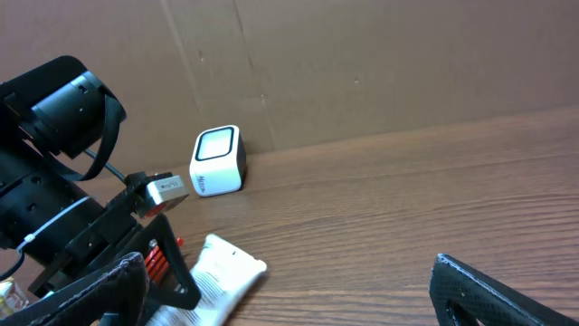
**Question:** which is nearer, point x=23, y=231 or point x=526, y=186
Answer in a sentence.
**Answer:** Pretty sure it's point x=23, y=231.

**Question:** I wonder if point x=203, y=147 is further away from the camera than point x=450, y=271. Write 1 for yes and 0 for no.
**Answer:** 1

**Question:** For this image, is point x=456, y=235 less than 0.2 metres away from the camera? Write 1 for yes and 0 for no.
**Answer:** 0

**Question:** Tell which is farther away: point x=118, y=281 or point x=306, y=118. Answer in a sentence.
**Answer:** That would be point x=306, y=118.

